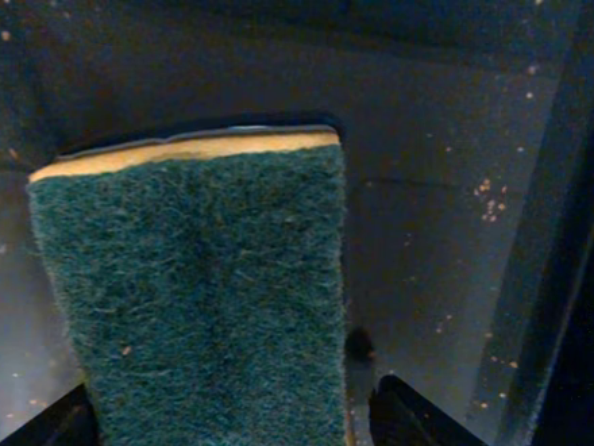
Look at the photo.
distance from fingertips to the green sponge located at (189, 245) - 4 centimeters
